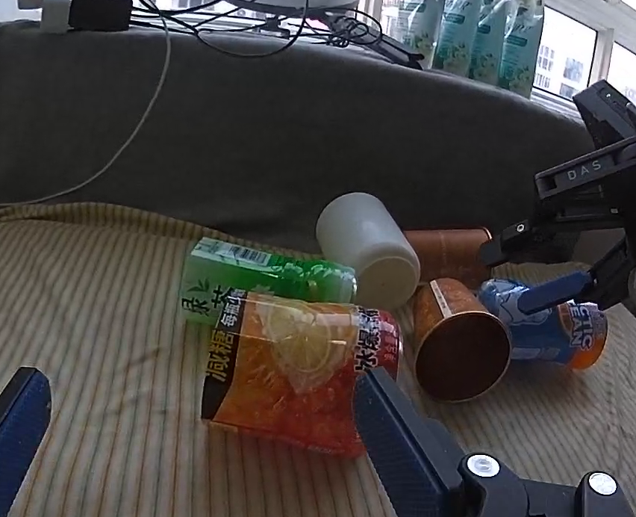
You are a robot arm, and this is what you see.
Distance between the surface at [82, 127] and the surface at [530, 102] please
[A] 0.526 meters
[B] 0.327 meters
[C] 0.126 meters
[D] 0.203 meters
A
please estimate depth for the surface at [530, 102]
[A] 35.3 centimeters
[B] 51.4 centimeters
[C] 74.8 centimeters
B
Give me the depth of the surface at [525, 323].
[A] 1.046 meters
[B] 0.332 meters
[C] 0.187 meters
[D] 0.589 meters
B
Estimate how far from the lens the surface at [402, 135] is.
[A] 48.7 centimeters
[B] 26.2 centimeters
A
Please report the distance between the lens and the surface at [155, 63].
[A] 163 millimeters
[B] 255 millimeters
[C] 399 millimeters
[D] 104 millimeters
C
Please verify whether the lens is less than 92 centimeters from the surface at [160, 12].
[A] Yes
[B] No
A
